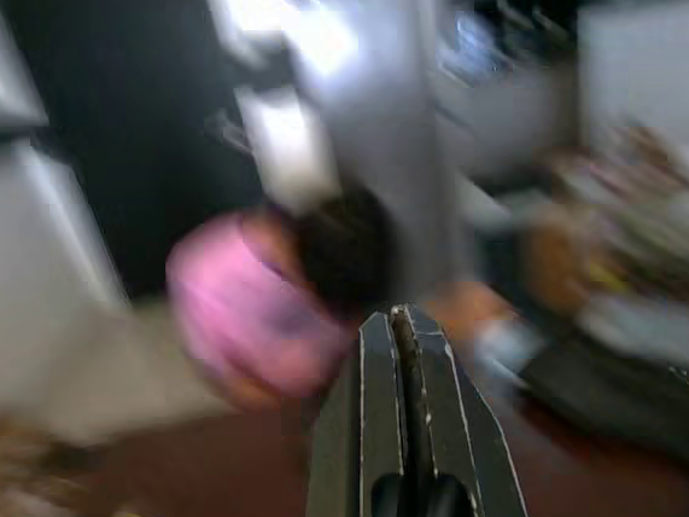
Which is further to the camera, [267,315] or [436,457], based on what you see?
[267,315]

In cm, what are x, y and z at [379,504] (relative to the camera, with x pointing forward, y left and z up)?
(6.5, -0.5, -3.3)

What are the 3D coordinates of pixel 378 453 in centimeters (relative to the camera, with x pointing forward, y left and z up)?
(6.9, -0.5, -2.7)

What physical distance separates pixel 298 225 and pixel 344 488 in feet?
2.46

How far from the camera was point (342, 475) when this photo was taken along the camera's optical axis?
6.7cm

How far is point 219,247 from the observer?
919mm

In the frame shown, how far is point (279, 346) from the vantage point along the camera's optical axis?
92.2 centimetres

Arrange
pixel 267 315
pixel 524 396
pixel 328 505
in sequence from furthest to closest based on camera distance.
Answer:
1. pixel 267 315
2. pixel 524 396
3. pixel 328 505

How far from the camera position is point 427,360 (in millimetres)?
85

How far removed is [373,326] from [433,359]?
0.056ft

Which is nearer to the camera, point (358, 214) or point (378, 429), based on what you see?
point (378, 429)

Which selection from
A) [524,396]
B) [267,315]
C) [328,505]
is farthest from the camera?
[267,315]

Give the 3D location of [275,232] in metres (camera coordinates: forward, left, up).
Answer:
(0.856, 0.117, 0.045)

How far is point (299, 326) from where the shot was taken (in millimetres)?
923

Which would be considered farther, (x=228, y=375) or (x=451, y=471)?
(x=228, y=375)

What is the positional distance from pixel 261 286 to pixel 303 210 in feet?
0.62

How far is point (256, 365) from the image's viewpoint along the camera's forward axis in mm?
924

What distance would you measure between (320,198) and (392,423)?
730mm

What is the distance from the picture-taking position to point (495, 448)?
0.07 meters

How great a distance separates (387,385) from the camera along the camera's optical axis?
0.08 meters

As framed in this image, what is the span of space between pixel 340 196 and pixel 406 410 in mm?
728

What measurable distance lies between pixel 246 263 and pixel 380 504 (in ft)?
2.81

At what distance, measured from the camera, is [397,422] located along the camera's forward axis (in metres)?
0.07
